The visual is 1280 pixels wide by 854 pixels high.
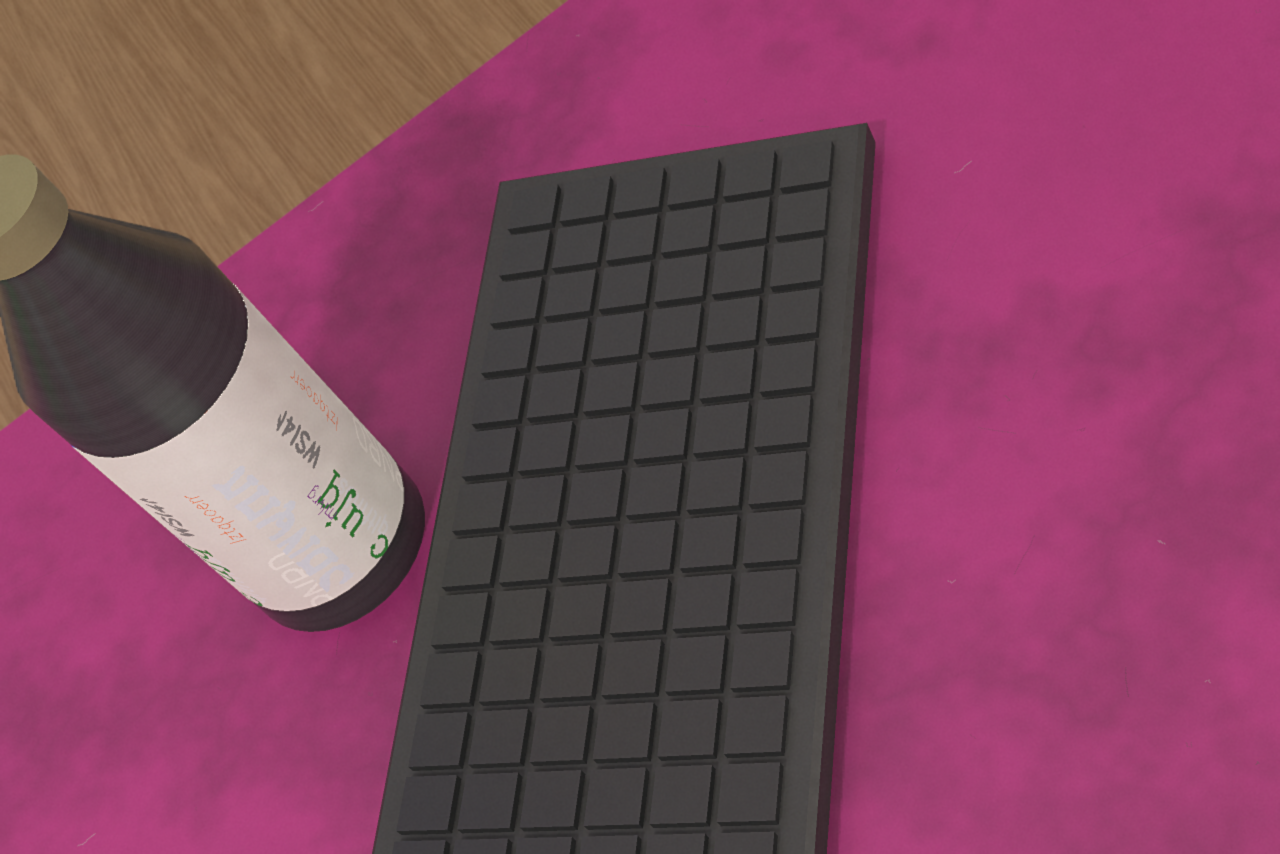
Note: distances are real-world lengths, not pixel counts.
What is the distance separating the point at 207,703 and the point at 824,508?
0.21m

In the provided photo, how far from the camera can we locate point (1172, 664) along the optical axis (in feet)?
1.69

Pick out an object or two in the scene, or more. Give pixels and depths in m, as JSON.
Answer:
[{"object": "keyboard", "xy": [645, 514], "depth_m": 0.582}]

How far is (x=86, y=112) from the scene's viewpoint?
235.1cm

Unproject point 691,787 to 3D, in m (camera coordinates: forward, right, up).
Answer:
(0.529, 0.014, -0.095)

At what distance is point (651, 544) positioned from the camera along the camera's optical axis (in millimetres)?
575

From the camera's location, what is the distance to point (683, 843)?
20.51 inches

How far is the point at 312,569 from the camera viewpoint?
23.51 inches

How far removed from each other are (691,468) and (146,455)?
0.507 feet

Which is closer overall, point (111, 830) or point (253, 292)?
point (111, 830)

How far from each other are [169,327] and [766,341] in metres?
0.18

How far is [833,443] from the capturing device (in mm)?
573

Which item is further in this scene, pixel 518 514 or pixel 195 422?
pixel 518 514

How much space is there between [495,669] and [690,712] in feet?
0.21

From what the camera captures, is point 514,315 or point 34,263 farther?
point 514,315

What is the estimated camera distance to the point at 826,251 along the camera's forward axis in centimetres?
61.1

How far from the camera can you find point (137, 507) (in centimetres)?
68.3

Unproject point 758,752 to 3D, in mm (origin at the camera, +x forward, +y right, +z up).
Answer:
(527, 31, -86)
